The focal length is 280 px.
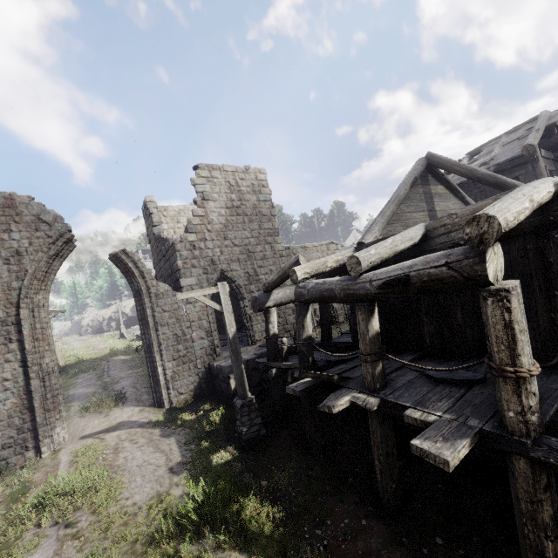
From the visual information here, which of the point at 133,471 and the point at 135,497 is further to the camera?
the point at 133,471

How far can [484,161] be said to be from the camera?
17.2 m

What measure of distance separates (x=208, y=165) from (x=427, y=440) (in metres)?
14.7

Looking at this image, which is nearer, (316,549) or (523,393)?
(523,393)

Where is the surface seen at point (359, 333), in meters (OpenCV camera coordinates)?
(1.57, 1.06, 5.43)

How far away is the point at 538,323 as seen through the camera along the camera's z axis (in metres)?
4.79

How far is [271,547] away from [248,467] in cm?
234

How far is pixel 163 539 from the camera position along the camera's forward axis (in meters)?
5.12

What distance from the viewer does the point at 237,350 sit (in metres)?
8.50

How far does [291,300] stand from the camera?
9711 mm

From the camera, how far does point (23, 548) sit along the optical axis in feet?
18.3

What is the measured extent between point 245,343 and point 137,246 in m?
54.9

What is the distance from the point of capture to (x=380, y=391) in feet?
17.2

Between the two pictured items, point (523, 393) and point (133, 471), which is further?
point (133, 471)

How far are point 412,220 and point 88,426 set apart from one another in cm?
1462

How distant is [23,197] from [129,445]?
31.8ft

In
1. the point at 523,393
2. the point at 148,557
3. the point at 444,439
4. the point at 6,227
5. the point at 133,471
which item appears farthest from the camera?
the point at 6,227

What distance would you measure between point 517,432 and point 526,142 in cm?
1759

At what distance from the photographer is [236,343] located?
8516 mm

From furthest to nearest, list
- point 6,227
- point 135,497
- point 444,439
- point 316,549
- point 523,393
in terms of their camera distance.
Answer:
point 6,227
point 135,497
point 316,549
point 444,439
point 523,393

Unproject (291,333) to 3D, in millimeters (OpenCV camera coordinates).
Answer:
(695, 2994, 15328)

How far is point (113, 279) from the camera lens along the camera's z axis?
66.9 meters

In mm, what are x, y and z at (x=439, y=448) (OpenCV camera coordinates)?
(1991, 2099, 3453)
